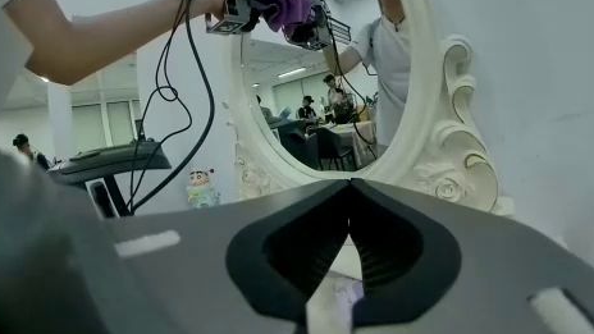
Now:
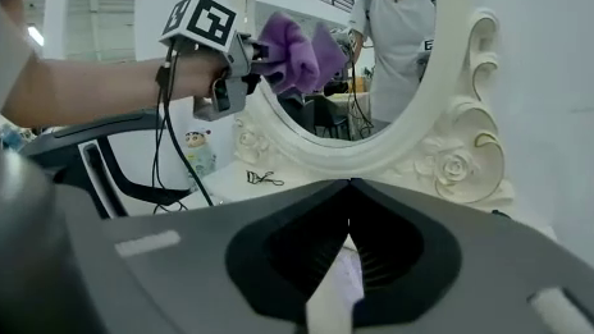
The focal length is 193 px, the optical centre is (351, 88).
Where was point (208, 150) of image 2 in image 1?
[212, 188]
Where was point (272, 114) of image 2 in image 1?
[272, 153]
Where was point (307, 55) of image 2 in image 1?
moved
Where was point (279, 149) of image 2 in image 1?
[280, 184]
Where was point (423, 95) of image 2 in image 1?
[407, 122]
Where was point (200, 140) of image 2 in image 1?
[204, 178]
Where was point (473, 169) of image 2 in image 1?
[466, 190]
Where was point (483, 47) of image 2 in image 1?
[460, 72]
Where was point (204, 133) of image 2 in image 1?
[207, 172]
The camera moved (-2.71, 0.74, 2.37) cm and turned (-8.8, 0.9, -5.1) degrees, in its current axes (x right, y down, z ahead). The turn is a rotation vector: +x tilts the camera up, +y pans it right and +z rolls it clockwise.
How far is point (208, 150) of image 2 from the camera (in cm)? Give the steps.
Match in image 1: (212, 188)
Lens distortion: too large to triangulate
Estimated depth ≈ 51.5 cm
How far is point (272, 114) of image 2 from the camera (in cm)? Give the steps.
Match in image 1: (272, 153)
Lens distortion: small
With the camera's turn undone = (272, 153) rotated by (8.8, -0.9, 5.1) degrees = (267, 115)
Parallax in x = 267 − 272 = -5 px, too small to triangulate
Estimated depth ≈ 45.9 cm
